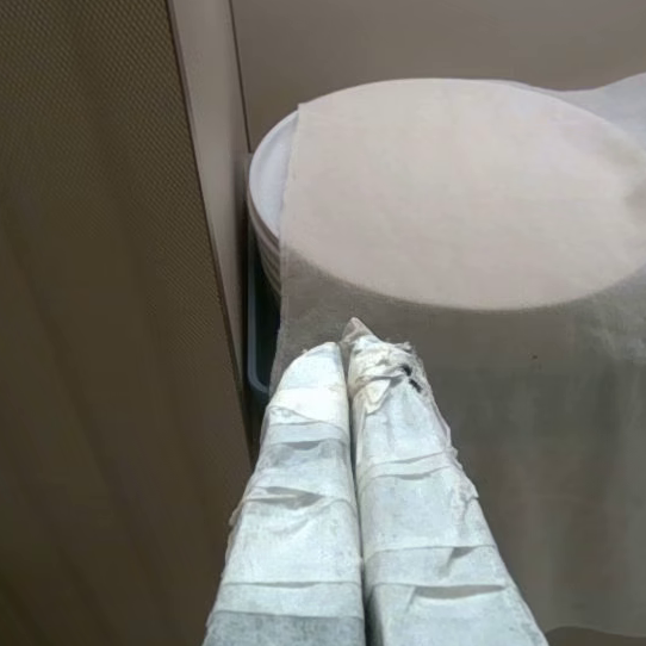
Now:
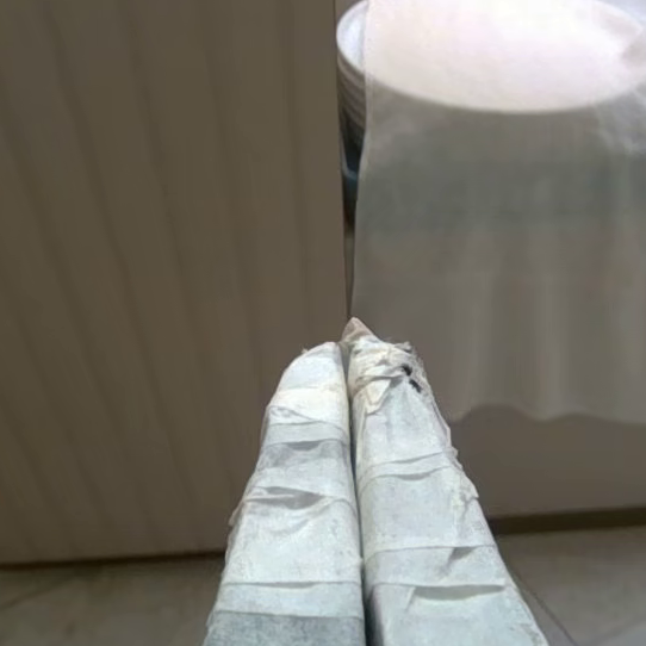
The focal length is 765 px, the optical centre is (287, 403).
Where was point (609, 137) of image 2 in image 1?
[613, 340]
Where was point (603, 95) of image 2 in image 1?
[603, 273]
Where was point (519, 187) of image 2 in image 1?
[489, 402]
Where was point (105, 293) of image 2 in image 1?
out of view
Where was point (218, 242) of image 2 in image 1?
[80, 475]
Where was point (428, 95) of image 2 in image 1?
[362, 281]
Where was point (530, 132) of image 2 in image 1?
[504, 336]
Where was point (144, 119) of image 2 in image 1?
out of view
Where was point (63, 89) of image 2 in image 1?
out of view
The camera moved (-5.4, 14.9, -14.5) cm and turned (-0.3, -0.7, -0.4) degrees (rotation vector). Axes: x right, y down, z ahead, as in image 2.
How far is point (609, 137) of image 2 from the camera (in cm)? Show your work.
In image 1: (613, 340)
Lens distortion: small
Without the rotation = (613, 340) rotated by (0.3, 0.7, 0.4) degrees = (625, 338)
Shift in y = 338 - 137 = 201 px
Pixels from centre = 338 - 403 = -65 px
Depth = (focal length * move down - pixels from centre * move ahead) / shift = (765 * 14.9 - (-65) * (-14.5)) / 201 = (11398.5 - 942.5) / 201 = 10456 / 201 = 52.0 cm
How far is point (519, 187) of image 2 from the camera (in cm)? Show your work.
In image 1: (489, 402)
Lens distortion: small
Without the rotation = (489, 402) rotated by (0.3, 0.7, 0.4) degrees = (499, 399)
Shift in y = 399 - 187 = 212 px
Pixels from centre = 399 - 403 = -4 px
Depth = (focal length * move down - pixels from centre * move ahead) / shift = (765 * 14.9 - (-4) * (-14.5)) / 212 = (11398.5 - 58) / 212 = 11340.5 / 212 = 53.5 cm
